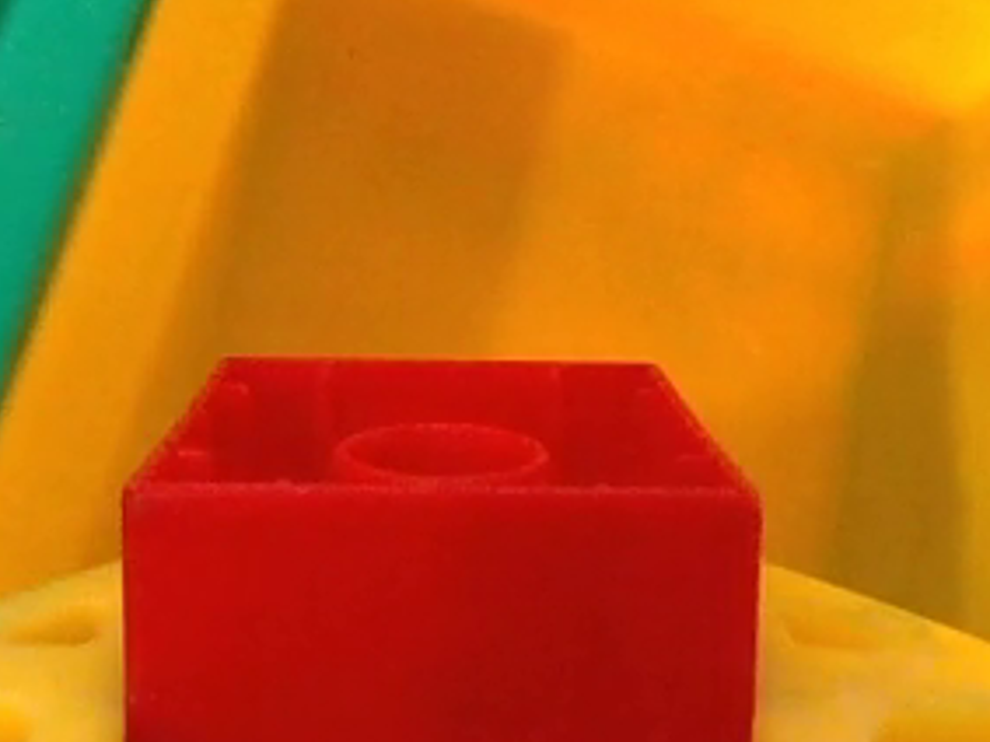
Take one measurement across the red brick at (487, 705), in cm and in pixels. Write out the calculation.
Physical size ~ 3.1 cm
Edge pixels: (124, 705), (753, 705)
Size in the image = 753 - 124 = 629 px
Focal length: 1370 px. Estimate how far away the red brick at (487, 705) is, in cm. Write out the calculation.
Depth = focal length * physical size / size in the image = 1370 * 3.1 / 629 = 6.8 cm
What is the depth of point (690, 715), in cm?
6.7
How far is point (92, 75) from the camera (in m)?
0.119
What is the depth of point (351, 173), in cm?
20.0
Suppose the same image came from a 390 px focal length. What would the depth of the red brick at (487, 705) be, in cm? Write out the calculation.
Depth = focal length * physical size / size in the image = 390 * 3.1 / 629 = 1.9 cm
